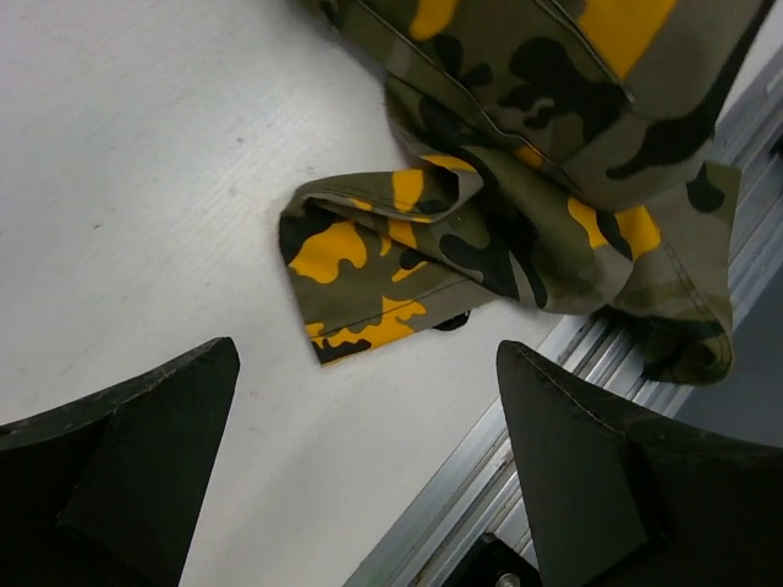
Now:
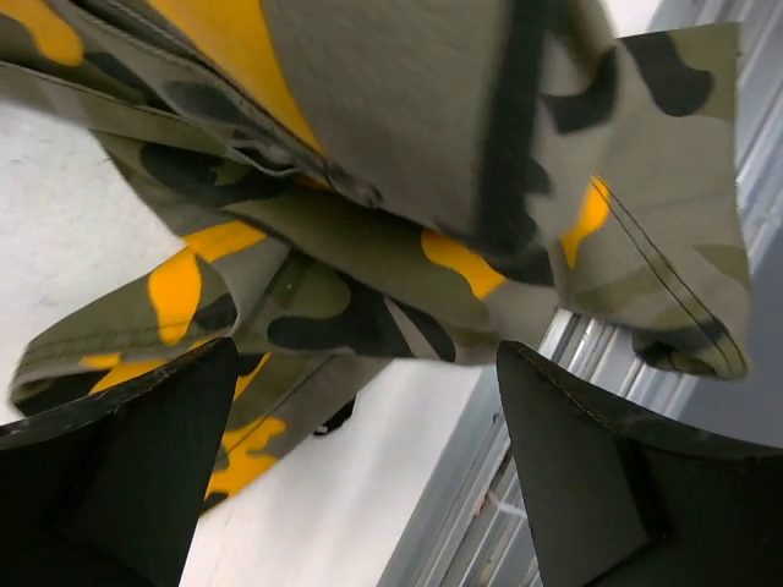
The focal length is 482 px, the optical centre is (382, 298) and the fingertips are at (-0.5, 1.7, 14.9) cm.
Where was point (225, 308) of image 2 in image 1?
[436, 205]
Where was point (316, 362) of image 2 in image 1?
[454, 278]
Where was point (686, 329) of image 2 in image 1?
[698, 322]
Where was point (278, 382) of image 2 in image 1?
[427, 281]
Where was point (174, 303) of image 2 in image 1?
[405, 192]
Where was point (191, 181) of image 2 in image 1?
[446, 125]
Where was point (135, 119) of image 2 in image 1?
[435, 78]
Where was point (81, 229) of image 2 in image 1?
[347, 136]
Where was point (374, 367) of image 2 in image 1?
[488, 297]
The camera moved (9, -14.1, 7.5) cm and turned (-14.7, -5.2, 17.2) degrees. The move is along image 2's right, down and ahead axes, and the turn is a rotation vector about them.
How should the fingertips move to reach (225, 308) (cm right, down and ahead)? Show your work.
Same point in image 1: (436, 205)
Lens distortion: small
Corrected for the turn = (436, 205) rotated by (14.7, 5.2, -17.2) degrees = (434, 46)
Parallax in y = 46 - 308 = -262 px
Pixels from centre = 46 - 298 = -252 px
Depth = (focal length * move down - pixels from centre * move ahead) / parallax = (482 * (-14.1) - (-252) * 7.5) / (-262) = (-6796.2 - (-1890)) / (-262) = -4906.2 / (-262) = 18.7 cm
Right of the camera = (x - centre x) * depth / focal length = (225 - 382) * 18.7 / 482 = -6.1 cm
Down from the camera = (y - centre y) * depth / focal length = (308 - 298) * 18.7 / 482 = 0.4 cm
From the fingertips = (right, down, depth) - fingertips = (-6.1, 0.4, 18.7) - (-0.5, 1.7, 14.9) = (-5.6, -1.3, 3.8) cm
Would closing now pinch that exact spot? no
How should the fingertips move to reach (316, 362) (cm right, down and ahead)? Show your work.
Same point in image 1: (454, 278)
Lens distortion: small
Corrected for the turn = (454, 278) rotated by (14.7, 5.2, -17.2) degrees = (475, 121)
Parallax in y = 121 - 362 = -241 px
Pixels from centre = 121 - 298 = -177 px
Depth = (focal length * move down - pixels from centre * move ahead) / parallax = (482 * (-14.1) - (-177) * 7.5) / (-241) = (-6796.2 - (-1327.5)) / (-241) = -5468.7 / (-241) = 22.7 cm
Right of the camera = (x - centre x) * depth / focal length = (316 - 382) * 22.7 / 482 = -3.1 cm
Down from the camera = (y - centre y) * depth / focal length = (362 - 298) * 22.7 / 482 = 3.0 cm
From the fingertips = (right, down, depth) - fingertips = (-3.1, 3.0, 22.7) - (-0.5, 1.7, 14.9) = (-2.6, 1.3, 7.8) cm
Would closing now pinch that exact spot? no
